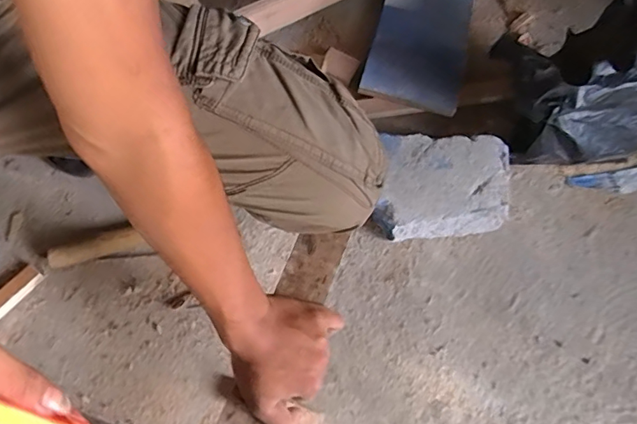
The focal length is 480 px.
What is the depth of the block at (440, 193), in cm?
62.6
